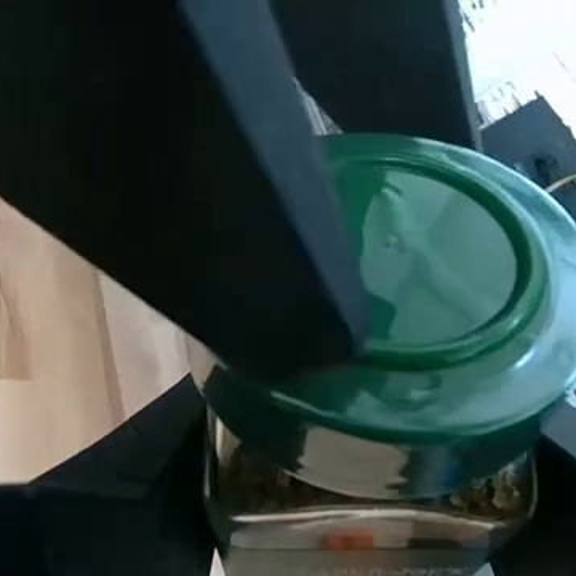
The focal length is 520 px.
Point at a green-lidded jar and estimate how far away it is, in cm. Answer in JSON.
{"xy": [397, 424], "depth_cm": 5.0}
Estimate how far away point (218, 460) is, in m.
0.069
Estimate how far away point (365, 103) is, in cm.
8.6
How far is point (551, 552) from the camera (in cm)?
6.9
